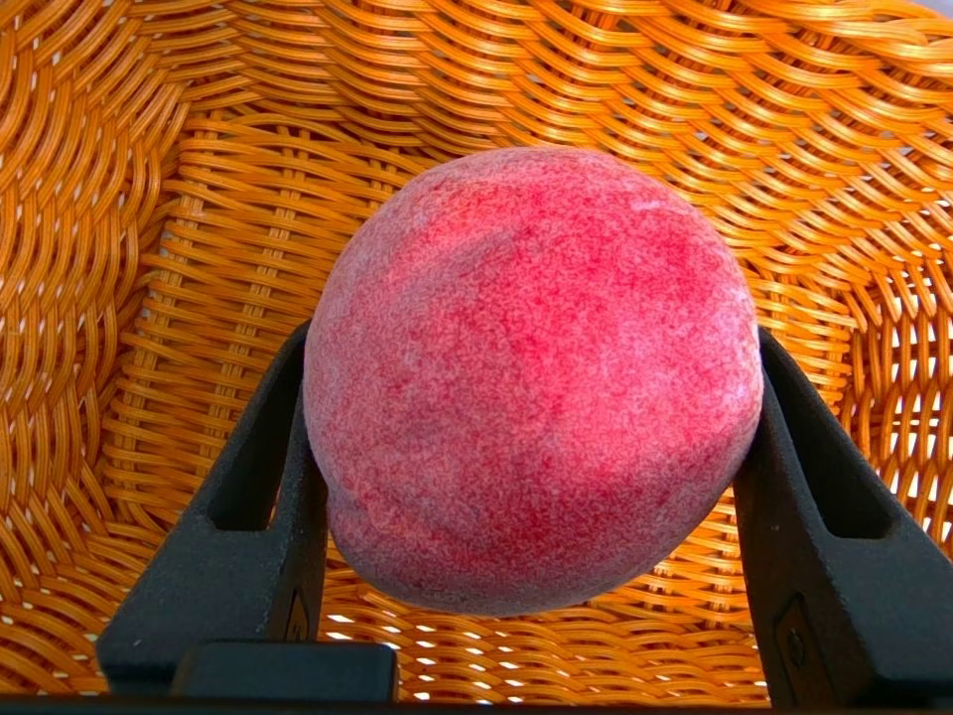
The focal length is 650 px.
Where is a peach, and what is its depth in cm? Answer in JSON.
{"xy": [533, 378], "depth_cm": 7.9}
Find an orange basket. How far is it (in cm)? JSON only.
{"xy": [114, 165], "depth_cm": 16.4}
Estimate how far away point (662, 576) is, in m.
0.209
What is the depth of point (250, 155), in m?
0.185
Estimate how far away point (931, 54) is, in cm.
13.2
